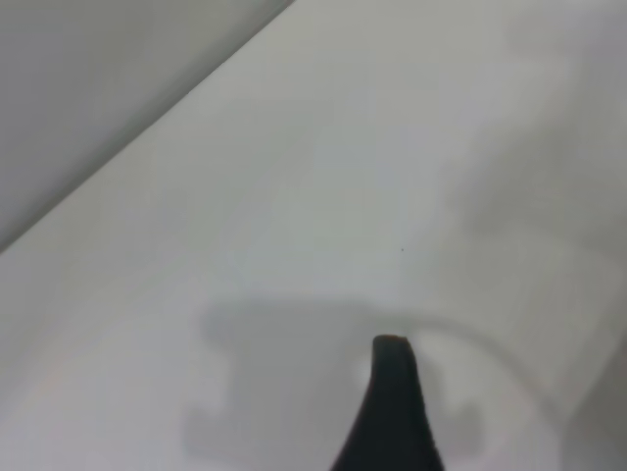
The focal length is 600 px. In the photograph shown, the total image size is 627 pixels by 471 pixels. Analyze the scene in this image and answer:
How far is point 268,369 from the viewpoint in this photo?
34.0cm

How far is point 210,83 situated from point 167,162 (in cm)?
5.6

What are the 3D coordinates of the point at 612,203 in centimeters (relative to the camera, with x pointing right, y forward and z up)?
(17.1, 35.3, 2.3)

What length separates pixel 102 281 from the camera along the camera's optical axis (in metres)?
0.35

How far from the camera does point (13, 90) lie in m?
0.31

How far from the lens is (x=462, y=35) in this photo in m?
0.37

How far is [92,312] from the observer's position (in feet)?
1.14

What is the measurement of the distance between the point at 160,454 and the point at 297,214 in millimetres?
155

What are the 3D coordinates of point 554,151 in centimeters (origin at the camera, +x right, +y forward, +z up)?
(13.9, 36.0, 5.4)

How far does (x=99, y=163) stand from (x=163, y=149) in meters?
0.04

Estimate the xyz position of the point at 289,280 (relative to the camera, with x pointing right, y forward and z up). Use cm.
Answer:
(-1.8, 34.8, -2.2)

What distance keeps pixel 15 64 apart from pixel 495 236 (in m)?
0.27

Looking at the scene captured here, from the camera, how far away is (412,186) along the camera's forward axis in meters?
0.36

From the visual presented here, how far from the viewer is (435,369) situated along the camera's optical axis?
1.113 ft

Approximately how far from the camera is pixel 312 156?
361 mm

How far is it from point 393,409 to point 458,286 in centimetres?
26.0

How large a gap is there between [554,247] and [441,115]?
10.3cm

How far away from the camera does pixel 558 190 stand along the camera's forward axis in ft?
1.17
